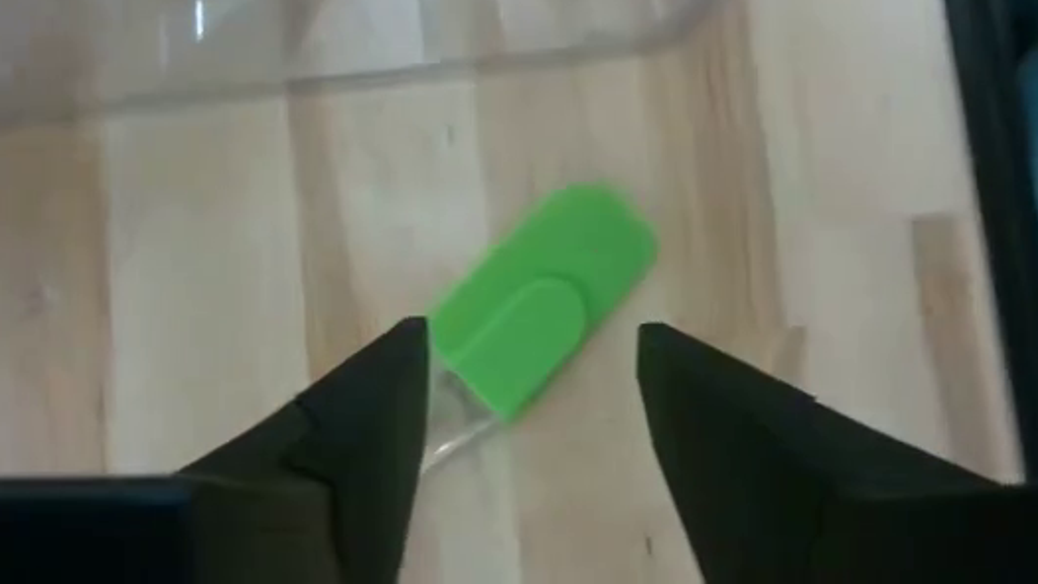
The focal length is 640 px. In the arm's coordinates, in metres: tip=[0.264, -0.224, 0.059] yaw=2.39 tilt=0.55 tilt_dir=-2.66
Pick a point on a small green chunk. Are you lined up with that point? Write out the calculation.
Small green chunk: pixel (543, 318)
Spot straight below the gripper: (477, 346)
Error right in the picture: about 0.017 m
Error up in the picture: about 0.007 m
Picture right, in the arm's axes = (cos(yaw), sin(yaw)) = (cos(2.39), sin(2.39)) = (-0.731, 0.683)
Picture up, in the arm's axes = (-sin(yaw), cos(yaw)) = (-0.683, -0.731)
Move = error right * picture right + error up * picture up = 0.017 * (-0.731, 0.683) + 0.007 * (-0.683, -0.731) = (-0.017, 0.006) m
Target = tip + move = (0.264, -0.224) + (-0.017, 0.006) = (0.247, -0.218) m
Length of the move = sqrt((-0.017)^2 + 0.006^2) = 0.018 m
Lined up (within 0.02 m)? 0.018 < 0.02, so yes
